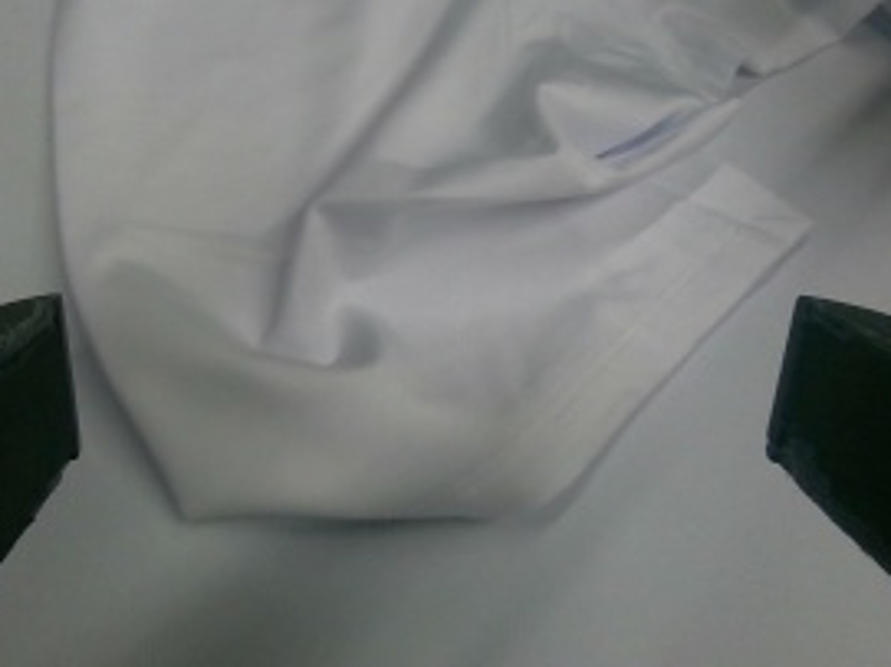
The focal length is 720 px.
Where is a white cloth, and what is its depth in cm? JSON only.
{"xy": [412, 248], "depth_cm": 18.5}
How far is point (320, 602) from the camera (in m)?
0.136
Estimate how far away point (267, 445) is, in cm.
14.6
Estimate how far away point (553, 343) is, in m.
0.177
